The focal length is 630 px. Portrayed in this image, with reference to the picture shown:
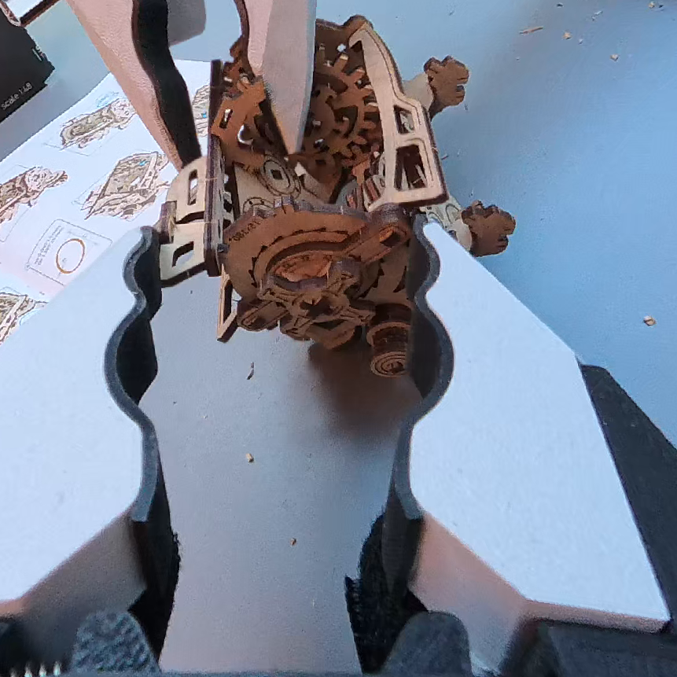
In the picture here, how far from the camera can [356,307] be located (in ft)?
0.515

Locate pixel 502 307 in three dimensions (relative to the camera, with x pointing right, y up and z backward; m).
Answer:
(0.026, 0.006, -0.106)

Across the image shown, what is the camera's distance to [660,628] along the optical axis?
0.066 m

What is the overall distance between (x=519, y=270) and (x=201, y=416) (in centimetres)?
10.9

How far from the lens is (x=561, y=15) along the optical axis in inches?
9.99

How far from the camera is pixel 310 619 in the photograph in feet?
0.528

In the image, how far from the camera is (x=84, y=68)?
0.374 meters

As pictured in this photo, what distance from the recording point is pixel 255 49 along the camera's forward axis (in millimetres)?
153

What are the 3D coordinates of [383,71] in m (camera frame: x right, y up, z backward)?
(0.011, 0.069, -0.160)

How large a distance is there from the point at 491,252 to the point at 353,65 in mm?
66

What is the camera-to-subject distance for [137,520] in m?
0.072

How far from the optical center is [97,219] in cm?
26.5

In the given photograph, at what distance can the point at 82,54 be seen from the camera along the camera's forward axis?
38.5 cm

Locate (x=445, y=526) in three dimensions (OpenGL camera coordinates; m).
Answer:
(0.011, -0.020, -0.072)
